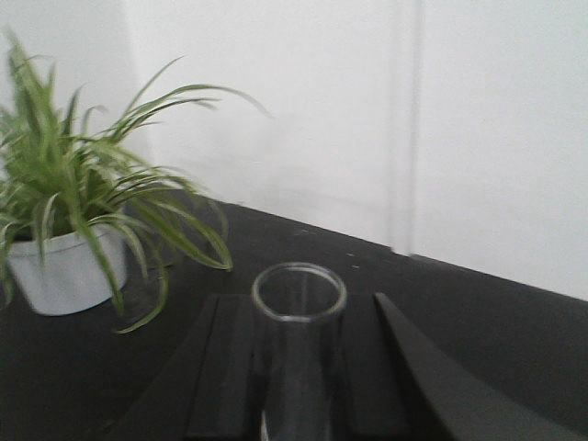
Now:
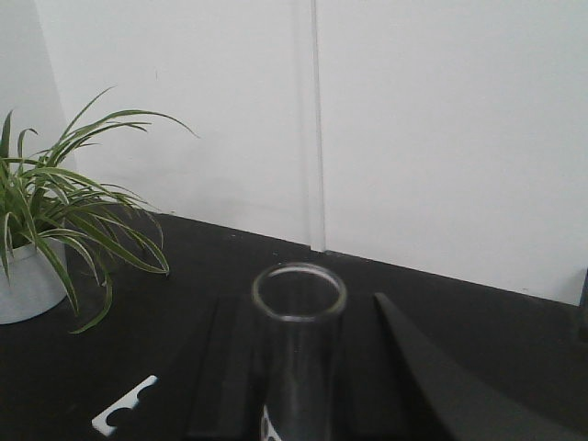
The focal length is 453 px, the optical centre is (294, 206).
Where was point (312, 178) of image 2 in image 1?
[401, 168]
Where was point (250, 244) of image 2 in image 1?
[323, 243]
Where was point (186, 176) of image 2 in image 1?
[255, 163]
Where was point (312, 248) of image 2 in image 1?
[395, 250]
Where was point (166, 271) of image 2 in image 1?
[228, 267]
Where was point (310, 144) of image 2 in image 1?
[400, 127]
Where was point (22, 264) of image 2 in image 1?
[73, 251]
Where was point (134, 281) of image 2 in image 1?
[193, 277]
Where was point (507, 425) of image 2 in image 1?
on the gripper
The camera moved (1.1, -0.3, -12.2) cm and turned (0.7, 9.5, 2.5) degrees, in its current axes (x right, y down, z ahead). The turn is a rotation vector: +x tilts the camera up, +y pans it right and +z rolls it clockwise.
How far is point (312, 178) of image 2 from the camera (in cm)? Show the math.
Match in image 1: (401, 168)
Lens distortion: small
Without the rotation = (401, 168) rotated by (-0.7, -9.5, -2.5) degrees = (322, 172)
Disparity in x = 322 - 312 = 10 px
Pixels from centre = 322 - 294 = 28 px
Depth = (focal length × move right - pixels from centre × move ahead) / disparity = (453 × 1.1 - 28 × (-12.2)) / 10 = (498.3 - (-341.6)) / 10 = 839.9 / 10 = 84.0 cm
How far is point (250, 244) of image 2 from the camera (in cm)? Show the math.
Match in image 1: (323, 243)
Lens distortion: small
Without the rotation = (323, 243) rotated by (-0.7, -9.5, -2.5) degrees = (249, 249)
Disparity in y = 249 - 244 = 5 px, too small to triangulate
Depth ≈ 92.5 cm
